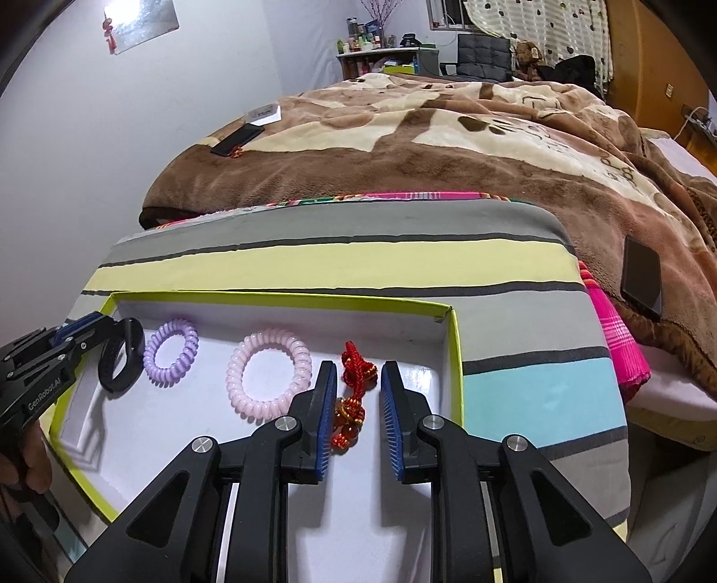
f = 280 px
distance from camera to the striped cushion at (358, 255)?
Answer: 0.195 meters.
Work out how far the red knotted charm at (353, 396) is from the camera's viewpoint.
Answer: 0.125 meters.
Less than 0.08 meters from the camera: is that where the surface at (207, 432) is?
Answer: No.
How far does the camera sit from the shallow white tray at (287, 301)?
Answer: 0.141 meters.
